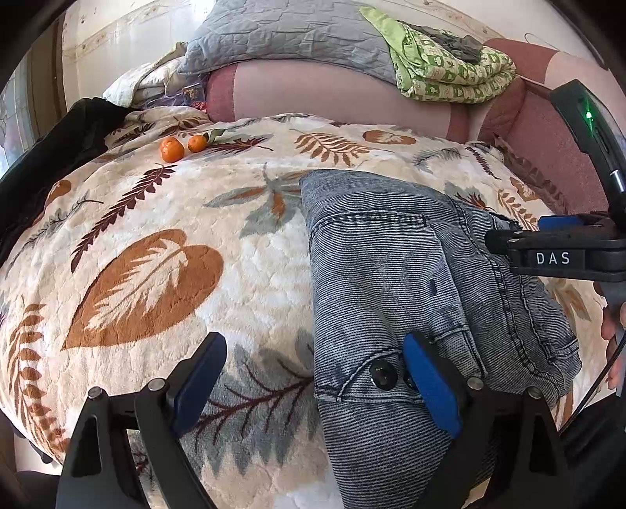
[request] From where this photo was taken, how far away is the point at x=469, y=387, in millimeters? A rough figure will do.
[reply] 63
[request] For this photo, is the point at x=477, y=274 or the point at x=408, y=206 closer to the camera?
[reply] point at x=477, y=274
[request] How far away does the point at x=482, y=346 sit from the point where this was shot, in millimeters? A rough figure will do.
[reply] 100
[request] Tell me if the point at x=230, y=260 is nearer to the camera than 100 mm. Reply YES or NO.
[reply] NO
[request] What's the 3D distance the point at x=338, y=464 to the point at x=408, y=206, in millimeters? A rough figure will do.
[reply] 162
